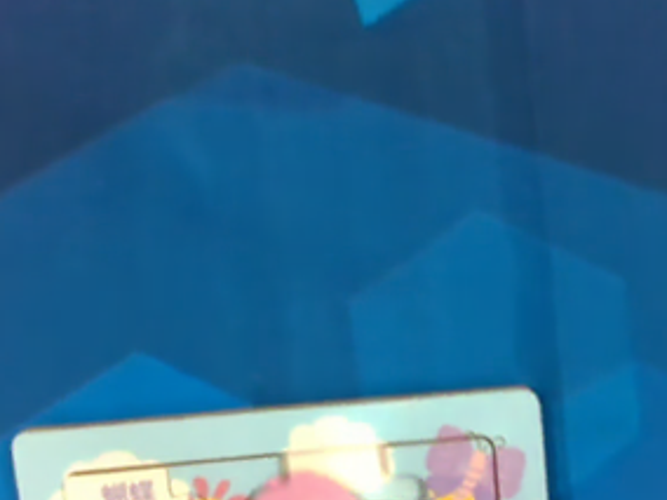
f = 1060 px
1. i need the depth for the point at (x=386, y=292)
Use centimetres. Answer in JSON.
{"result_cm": 29.7}
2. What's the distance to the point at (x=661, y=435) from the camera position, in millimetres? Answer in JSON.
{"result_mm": 300}
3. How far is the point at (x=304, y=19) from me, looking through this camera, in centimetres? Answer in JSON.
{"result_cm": 29.1}
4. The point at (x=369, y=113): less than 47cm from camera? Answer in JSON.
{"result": true}
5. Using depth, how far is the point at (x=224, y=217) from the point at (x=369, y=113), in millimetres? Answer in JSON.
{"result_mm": 49}
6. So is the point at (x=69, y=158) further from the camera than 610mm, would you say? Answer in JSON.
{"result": false}
